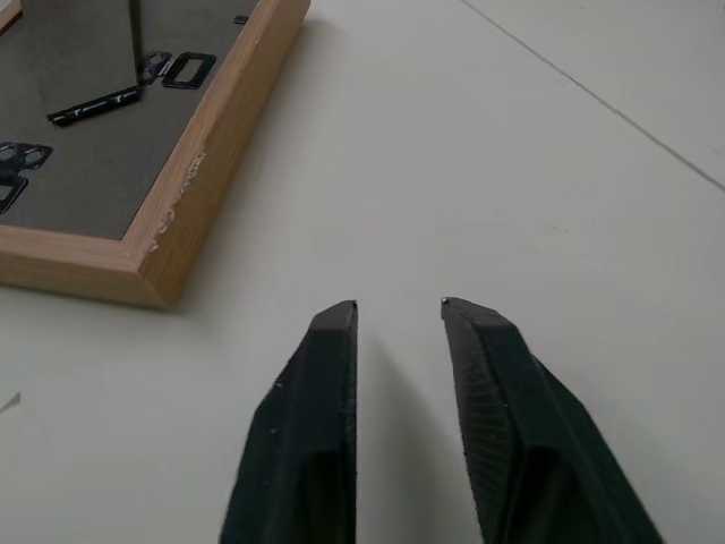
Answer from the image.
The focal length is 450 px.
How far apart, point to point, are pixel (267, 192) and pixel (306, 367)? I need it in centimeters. Approx. 10.8 cm.
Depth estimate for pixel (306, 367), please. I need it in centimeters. Approx. 6.9 cm.
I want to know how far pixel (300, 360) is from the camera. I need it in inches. Approx. 2.8 in.
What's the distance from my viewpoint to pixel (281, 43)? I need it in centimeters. Approx. 20.4 cm.
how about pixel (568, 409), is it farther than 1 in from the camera Yes.
